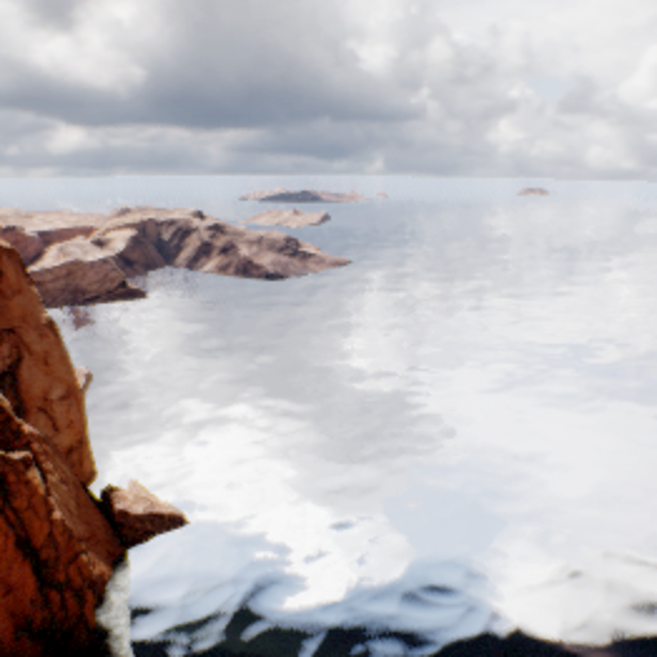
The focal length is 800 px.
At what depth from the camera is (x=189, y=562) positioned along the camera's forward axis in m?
51.3

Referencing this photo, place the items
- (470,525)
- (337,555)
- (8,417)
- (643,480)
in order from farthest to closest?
1. (643,480)
2. (470,525)
3. (337,555)
4. (8,417)

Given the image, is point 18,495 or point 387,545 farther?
point 387,545

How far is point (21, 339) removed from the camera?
2281 inches

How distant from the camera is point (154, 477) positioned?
64317 mm

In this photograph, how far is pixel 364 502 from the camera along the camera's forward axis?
2350 inches

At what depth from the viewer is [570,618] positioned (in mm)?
44992

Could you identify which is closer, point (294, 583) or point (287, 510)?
point (294, 583)

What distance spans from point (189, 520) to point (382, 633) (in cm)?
1880

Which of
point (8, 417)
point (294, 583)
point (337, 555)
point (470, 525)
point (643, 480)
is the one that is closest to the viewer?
point (8, 417)

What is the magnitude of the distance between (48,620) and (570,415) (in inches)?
2159

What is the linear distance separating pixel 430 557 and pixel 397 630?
8416mm

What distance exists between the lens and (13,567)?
36.4 m

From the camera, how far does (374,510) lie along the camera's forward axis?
5847 centimetres

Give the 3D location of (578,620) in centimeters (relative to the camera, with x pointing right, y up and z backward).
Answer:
(1429, -1688, -4476)

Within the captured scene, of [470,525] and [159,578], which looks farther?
[470,525]

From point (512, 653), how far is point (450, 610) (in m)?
4.93

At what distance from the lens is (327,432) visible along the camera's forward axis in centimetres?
7412

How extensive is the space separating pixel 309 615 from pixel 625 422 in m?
43.7

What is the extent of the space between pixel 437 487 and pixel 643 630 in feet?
68.9

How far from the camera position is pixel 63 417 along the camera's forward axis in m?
59.5

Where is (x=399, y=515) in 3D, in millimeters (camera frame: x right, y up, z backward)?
(5263, -13865, -57728)

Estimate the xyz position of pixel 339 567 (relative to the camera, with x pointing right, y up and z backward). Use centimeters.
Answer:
(77, -1553, -5058)
